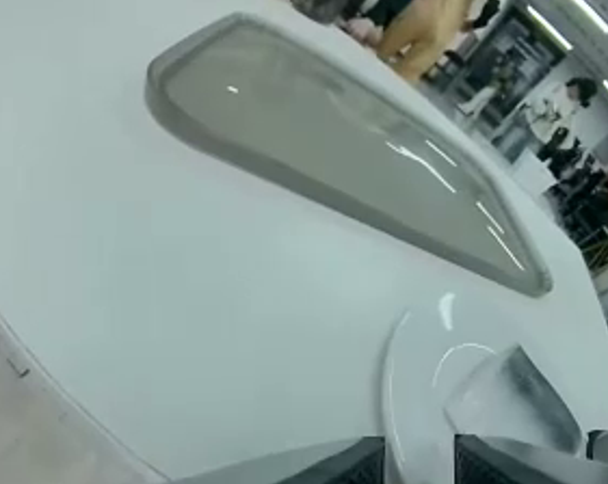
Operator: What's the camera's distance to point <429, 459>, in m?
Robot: 0.100 metres.
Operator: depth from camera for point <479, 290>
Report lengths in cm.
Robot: 20.5 centimetres.
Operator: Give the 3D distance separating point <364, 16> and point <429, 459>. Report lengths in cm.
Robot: 184.7 centimetres.
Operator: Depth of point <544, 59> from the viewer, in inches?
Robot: 142.5 inches.
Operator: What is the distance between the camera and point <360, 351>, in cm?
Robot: 13.1 centimetres.
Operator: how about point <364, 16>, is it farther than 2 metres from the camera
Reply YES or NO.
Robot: NO.
